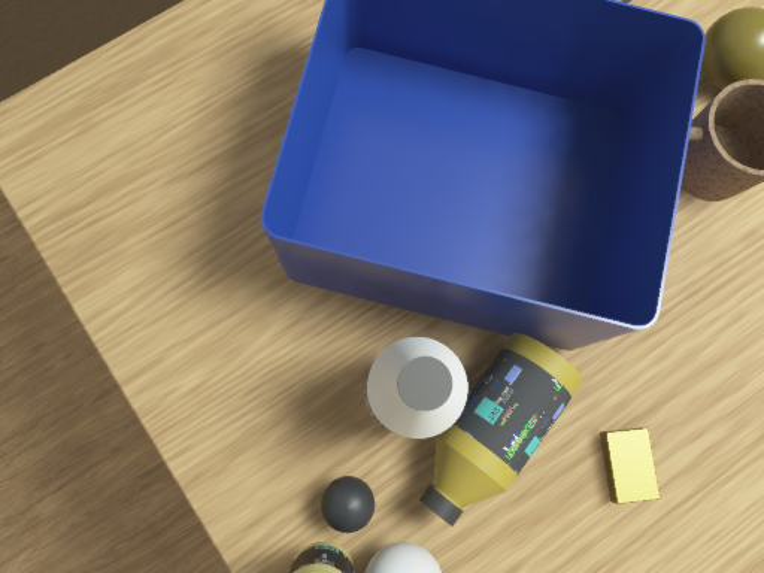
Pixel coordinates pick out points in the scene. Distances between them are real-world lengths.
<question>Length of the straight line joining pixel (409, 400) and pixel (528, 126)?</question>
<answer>about 307 mm</answer>
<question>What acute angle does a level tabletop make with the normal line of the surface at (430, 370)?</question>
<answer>about 90°</answer>
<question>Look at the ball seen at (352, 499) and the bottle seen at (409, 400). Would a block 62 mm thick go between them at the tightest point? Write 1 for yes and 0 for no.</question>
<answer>0</answer>
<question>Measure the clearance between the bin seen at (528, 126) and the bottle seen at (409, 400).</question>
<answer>about 33 mm</answer>
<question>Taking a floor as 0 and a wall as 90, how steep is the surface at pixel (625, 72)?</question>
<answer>about 90°</answer>
